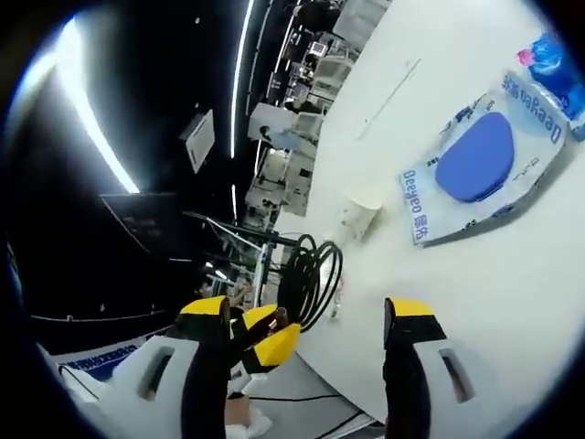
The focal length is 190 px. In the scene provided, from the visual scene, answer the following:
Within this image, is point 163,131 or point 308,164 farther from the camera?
point 308,164

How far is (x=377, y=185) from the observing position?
335 mm

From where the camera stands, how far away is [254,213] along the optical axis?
558.0 cm

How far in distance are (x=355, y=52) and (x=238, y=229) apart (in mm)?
2908

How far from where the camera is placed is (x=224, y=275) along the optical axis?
456.7cm

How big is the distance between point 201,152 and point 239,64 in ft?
6.825

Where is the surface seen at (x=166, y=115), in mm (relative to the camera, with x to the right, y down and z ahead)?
(-2009, -1438, 2045)

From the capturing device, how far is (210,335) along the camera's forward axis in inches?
2.51

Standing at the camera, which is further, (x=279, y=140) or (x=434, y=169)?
(x=279, y=140)

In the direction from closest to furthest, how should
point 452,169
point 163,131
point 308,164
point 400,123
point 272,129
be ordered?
point 452,169 < point 400,123 < point 163,131 < point 272,129 < point 308,164

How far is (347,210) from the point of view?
1.004 ft

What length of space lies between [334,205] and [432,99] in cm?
38.8

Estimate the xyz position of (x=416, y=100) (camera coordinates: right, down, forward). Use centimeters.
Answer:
(19.4, -19.4, 24.7)

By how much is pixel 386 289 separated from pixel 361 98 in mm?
567

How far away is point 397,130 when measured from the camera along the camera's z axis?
299 millimetres

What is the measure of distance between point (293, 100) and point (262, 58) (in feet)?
8.434

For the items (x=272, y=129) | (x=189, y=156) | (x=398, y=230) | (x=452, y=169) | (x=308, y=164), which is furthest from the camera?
(x=308, y=164)

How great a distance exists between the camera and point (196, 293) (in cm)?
428.8

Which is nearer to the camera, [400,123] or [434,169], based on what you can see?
[434,169]

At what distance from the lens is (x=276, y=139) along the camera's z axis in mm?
3705

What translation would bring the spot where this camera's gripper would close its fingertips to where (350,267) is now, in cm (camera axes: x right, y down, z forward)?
(7.9, 4.7, 22.1)

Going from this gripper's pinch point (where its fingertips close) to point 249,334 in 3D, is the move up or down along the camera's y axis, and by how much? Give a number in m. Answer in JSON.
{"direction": "down", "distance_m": 0.064}

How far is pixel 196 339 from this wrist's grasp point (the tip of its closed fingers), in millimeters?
89

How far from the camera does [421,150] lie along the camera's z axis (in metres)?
0.226

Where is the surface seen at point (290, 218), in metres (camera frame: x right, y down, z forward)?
(-0.154, 0.058, 2.313)

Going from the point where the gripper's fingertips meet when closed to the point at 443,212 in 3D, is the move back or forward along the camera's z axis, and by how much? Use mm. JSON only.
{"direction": "forward", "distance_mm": 34}

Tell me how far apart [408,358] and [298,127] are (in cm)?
340.2
